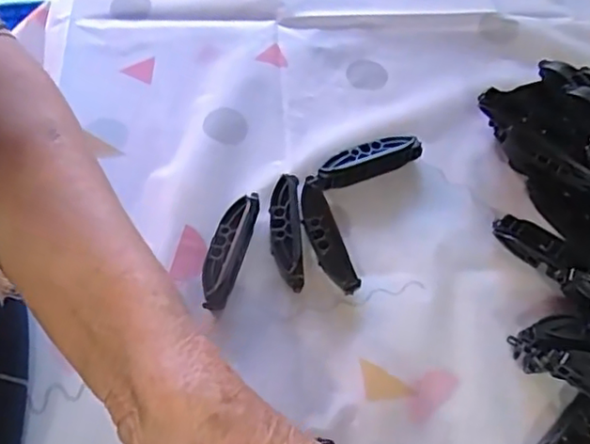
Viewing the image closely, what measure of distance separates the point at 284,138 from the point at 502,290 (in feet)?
0.595

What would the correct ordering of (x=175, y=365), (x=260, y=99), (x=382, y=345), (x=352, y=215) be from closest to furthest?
1. (x=175, y=365)
2. (x=382, y=345)
3. (x=352, y=215)
4. (x=260, y=99)

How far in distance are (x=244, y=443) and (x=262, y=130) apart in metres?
0.270

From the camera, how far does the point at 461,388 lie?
1.148 feet

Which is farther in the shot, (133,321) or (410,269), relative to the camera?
(410,269)

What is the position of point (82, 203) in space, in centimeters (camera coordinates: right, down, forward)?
(-9.3, -0.8, 26.6)

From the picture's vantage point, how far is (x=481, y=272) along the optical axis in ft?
1.284

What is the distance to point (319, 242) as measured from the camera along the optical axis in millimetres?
379

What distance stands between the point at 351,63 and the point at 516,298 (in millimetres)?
215

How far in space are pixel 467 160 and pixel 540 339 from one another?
0.150 metres

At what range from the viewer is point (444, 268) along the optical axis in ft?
1.274

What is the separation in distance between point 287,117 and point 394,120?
0.261 feet

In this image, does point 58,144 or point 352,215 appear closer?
point 58,144

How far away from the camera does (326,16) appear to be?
0.495 meters

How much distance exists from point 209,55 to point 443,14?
0.195 meters

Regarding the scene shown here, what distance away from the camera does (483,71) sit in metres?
0.481

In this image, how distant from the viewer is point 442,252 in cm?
39.4

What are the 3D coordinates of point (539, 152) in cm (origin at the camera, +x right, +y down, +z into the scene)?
(16.1, -4.5, 39.9)

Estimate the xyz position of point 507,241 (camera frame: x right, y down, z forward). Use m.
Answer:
(0.139, 0.013, 0.397)

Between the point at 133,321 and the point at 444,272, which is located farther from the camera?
the point at 444,272

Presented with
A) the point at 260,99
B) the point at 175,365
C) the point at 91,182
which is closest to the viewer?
the point at 175,365

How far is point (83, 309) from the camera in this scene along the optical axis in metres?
0.248

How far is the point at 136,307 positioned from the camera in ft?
0.776
